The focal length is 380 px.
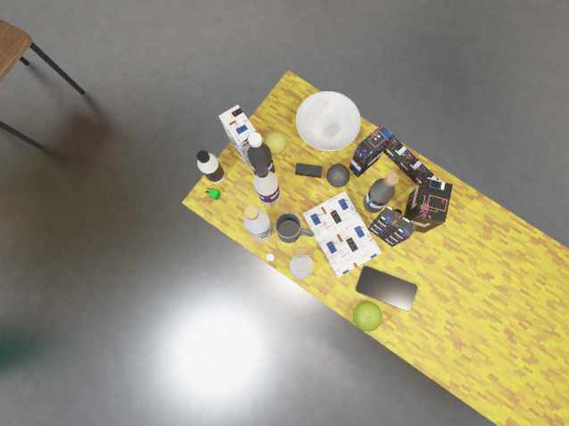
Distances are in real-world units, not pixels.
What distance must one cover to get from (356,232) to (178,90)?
1614 millimetres

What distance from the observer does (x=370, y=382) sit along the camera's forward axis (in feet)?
5.96

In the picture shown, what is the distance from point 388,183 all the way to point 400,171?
0.881 ft

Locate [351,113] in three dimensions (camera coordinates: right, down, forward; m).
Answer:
(0.199, -0.297, 1.100)

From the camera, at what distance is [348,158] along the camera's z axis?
43.05 inches

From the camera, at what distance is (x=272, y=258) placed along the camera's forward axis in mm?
1037

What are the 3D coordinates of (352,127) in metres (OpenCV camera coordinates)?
(0.201, -0.253, 1.095)

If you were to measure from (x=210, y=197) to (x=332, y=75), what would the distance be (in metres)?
1.44

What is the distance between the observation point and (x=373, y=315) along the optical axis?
36.51 inches

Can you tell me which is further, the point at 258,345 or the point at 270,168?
the point at 258,345

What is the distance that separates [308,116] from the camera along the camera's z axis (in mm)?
1115

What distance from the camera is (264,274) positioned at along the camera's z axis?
1.95 meters

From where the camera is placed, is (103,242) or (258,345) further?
(103,242)

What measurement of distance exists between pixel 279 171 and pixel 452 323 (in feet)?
2.08

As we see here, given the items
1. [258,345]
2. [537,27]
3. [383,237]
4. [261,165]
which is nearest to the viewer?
[261,165]

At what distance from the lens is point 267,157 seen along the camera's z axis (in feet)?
3.10

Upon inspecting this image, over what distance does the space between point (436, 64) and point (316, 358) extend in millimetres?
1805

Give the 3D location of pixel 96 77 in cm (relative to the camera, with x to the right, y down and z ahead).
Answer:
(-107.3, -77.8, 224.2)

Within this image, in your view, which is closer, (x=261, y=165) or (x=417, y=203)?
(x=261, y=165)

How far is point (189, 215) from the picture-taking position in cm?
204.1

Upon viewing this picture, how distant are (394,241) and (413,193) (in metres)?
0.15

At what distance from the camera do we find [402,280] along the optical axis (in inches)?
39.46

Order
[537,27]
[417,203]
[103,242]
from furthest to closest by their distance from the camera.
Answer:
1. [537,27]
2. [103,242]
3. [417,203]
